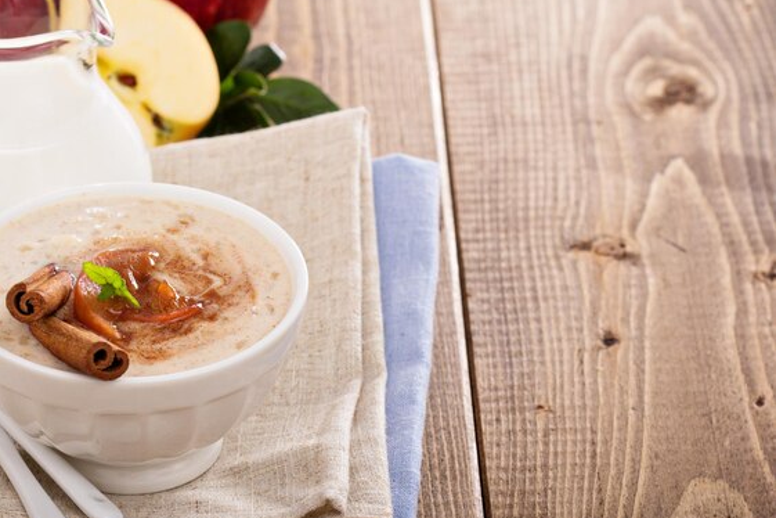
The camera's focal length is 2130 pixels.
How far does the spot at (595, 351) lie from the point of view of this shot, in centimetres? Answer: around 85.8 centimetres
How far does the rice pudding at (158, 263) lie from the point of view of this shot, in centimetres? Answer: around 73.6 centimetres
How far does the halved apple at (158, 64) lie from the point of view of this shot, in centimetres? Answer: around 92.6 centimetres
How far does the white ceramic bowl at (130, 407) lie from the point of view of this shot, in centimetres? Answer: around 68.6 centimetres
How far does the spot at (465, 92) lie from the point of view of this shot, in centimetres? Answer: around 104.8 centimetres
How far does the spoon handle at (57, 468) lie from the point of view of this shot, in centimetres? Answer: around 73.1 centimetres
